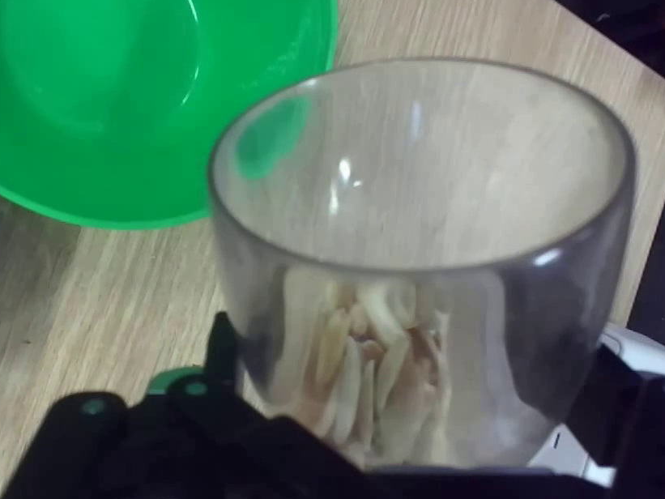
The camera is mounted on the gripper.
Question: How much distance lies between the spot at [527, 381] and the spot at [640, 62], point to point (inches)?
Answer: 14.7 in.

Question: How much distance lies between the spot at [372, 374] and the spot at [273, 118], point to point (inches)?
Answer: 3.0 in.

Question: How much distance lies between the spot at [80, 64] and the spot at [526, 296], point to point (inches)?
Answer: 8.7 in.

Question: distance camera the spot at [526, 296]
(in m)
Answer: 0.105 m.

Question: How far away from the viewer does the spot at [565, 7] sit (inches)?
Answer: 16.1 in.

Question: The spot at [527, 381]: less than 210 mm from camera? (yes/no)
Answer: Yes.

